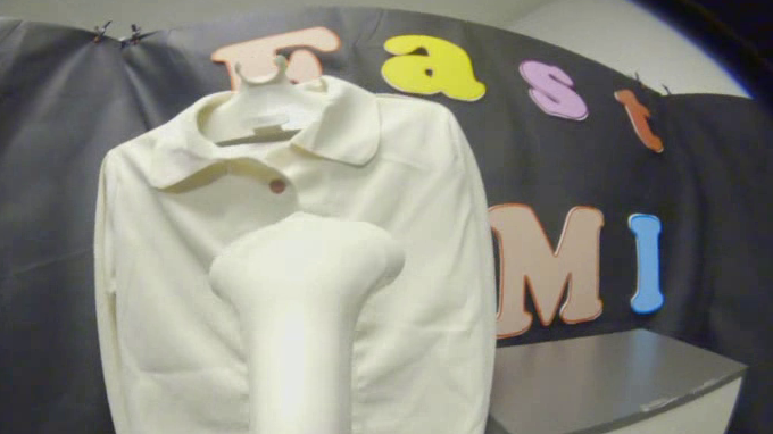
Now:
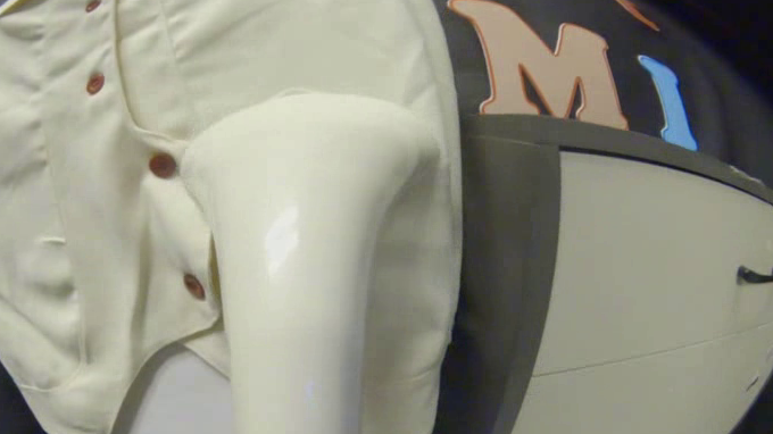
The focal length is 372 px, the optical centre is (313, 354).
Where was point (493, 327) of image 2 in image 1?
out of view
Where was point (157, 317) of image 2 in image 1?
out of view
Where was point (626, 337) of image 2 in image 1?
out of view
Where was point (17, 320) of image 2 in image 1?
out of view
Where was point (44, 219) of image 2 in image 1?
out of view
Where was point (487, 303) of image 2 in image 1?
out of view
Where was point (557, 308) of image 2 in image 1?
out of view
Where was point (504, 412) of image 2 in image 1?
out of view
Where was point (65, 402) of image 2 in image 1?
out of view
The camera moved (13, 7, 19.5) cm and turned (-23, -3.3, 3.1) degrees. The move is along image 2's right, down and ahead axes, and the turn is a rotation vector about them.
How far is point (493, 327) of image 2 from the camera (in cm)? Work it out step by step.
Same point in image 1: out of view, so can't triangulate
Depth by eye ≈ 19.6 cm
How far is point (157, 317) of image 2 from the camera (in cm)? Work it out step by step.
Same point in image 1: out of view, so can't triangulate
Depth by eye ≈ 20.4 cm
